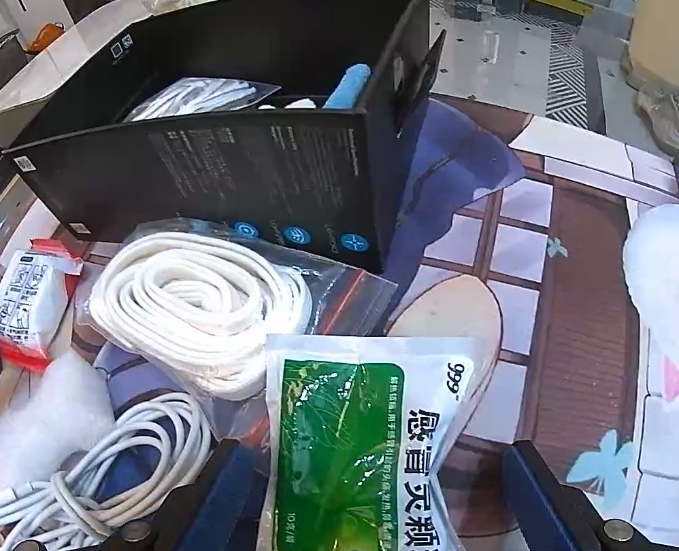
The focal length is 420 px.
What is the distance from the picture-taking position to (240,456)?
0.099m

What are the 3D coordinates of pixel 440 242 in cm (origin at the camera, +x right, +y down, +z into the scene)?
(3.9, -1.4, 16.2)

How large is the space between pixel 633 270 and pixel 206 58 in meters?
0.244

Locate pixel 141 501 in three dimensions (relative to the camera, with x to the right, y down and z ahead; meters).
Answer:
(-0.065, 0.068, 0.108)

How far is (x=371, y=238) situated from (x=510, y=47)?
1258 mm

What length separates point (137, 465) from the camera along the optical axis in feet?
0.423

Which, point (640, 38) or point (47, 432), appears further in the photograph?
point (640, 38)

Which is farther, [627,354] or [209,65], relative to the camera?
[209,65]

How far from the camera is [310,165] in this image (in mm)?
120

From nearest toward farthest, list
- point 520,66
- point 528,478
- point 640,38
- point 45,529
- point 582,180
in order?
point 528,478
point 45,529
point 582,180
point 640,38
point 520,66

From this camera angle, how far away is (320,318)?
0.139m

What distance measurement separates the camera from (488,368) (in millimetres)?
131

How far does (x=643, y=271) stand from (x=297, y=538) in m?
0.167

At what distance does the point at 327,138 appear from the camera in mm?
109

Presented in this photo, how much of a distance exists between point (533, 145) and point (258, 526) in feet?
0.674

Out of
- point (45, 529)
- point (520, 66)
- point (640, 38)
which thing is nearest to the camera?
point (45, 529)

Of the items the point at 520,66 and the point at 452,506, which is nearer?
the point at 452,506

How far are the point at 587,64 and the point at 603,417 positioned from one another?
1.314m

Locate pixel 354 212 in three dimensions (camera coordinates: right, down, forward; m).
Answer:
(0.004, -0.020, 0.132)

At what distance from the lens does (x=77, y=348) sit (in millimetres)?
163

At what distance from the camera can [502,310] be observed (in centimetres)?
14.2

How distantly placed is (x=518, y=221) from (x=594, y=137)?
0.088m

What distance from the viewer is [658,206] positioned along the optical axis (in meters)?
0.159
